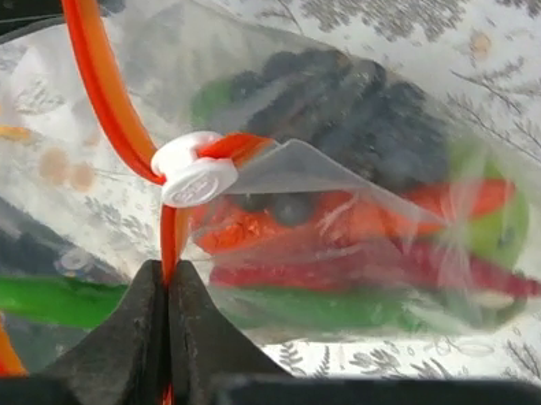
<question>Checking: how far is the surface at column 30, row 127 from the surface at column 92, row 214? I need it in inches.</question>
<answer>4.9 inches</answer>
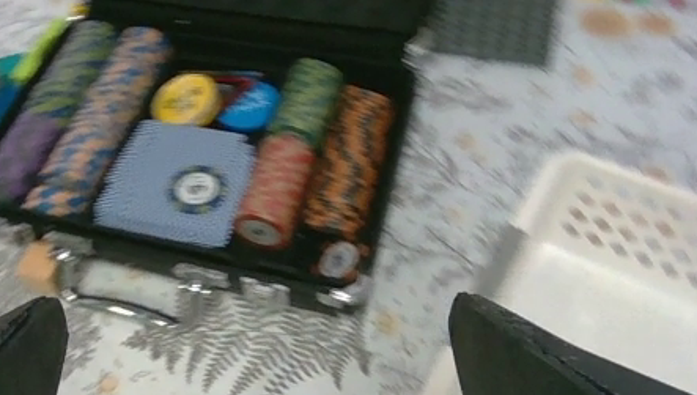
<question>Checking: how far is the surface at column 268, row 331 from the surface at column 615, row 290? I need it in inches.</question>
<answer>8.6 inches</answer>
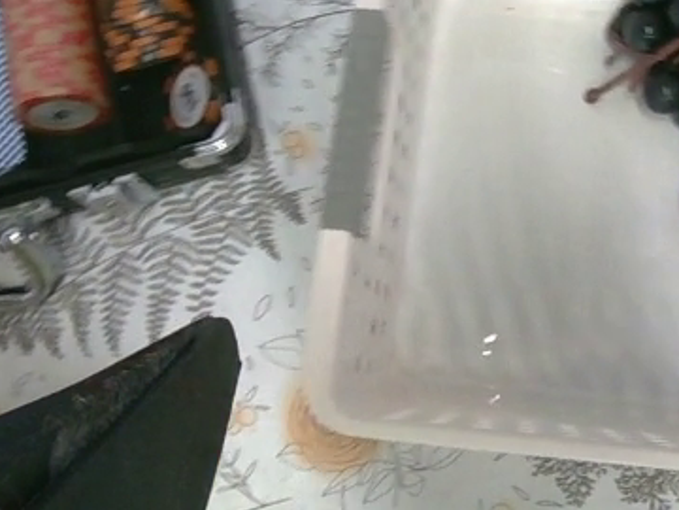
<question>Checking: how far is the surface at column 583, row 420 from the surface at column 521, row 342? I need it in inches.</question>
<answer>1.6 inches</answer>
